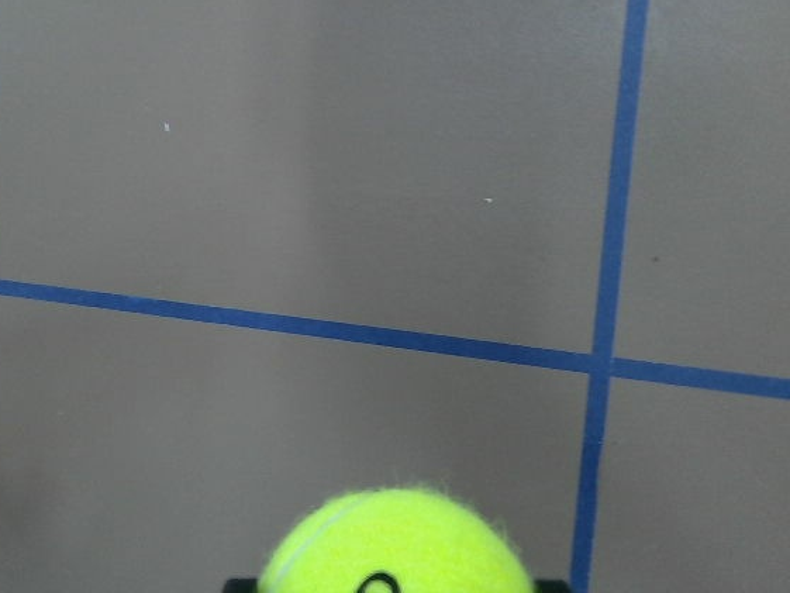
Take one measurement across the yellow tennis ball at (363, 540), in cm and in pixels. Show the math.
Real span ≈ 5.0 cm
Endpoints: (285, 540), (504, 540)
Span in the image = 504 - 285 = 219 px
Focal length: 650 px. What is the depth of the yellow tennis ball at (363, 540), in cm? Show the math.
Distance from the camera = focal length * real span / span in the image = 650 * 5.0 / 219 = 14.8 cm
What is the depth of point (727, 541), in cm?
32.0
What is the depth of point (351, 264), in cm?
36.9
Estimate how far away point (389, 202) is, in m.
0.363
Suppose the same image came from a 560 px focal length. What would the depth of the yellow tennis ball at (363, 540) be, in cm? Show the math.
Distance from the camera = focal length * real span / span in the image = 560 * 5.0 / 219 = 12.8 cm
